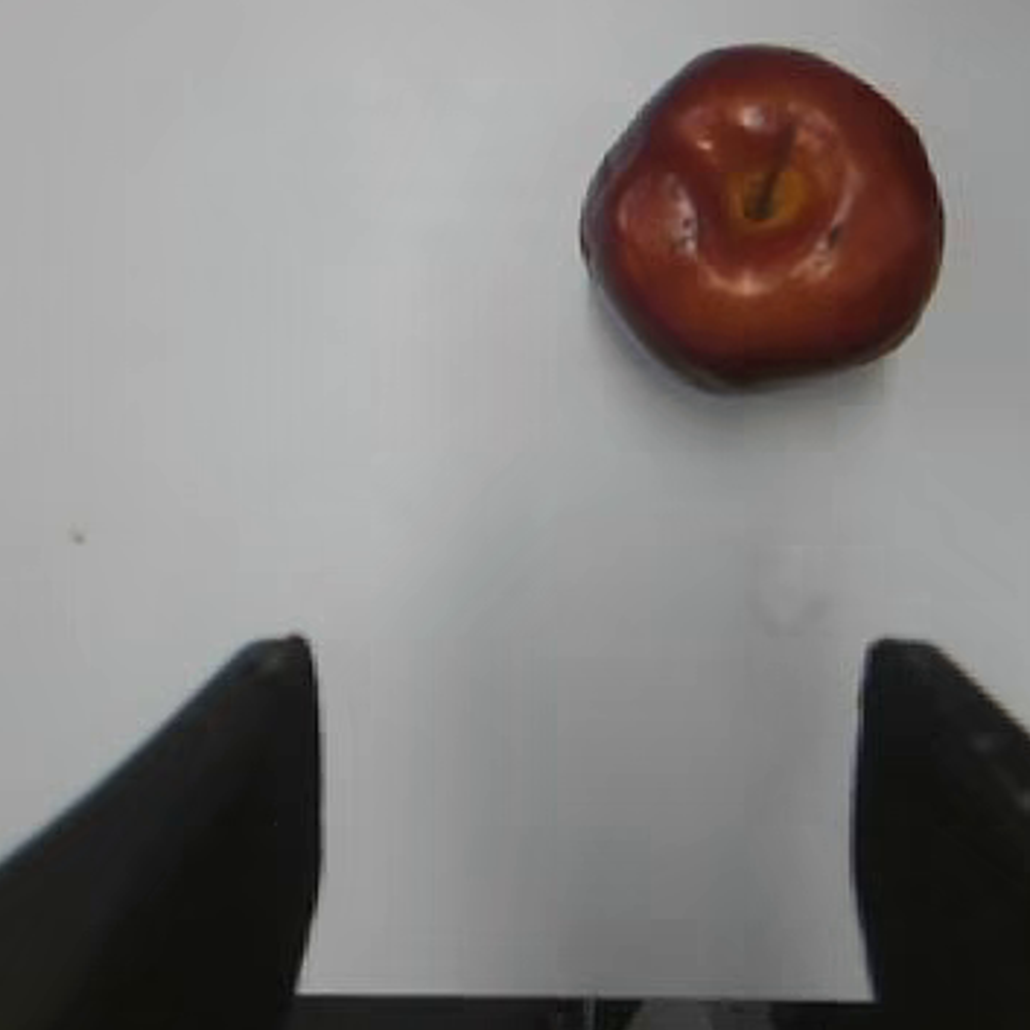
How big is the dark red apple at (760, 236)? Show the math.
Actual size ≈ 7.3 cm
Edges: (649, 348), (892, 105)
Size in the image = √((892 − 649)² + (348 − 105)²) = 344 px
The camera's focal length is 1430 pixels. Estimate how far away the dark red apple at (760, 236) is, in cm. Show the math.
Depth = focal length × actual size / size in the image = 1430 × 7.3 / 344 = 30.3 cm
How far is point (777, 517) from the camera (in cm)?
35.8
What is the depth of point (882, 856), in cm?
11.1
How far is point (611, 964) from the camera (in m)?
0.34
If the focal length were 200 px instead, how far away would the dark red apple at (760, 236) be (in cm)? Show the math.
Depth = focal length × actual size / size in the image = 200 × 7.3 / 344 = 4.2 cm
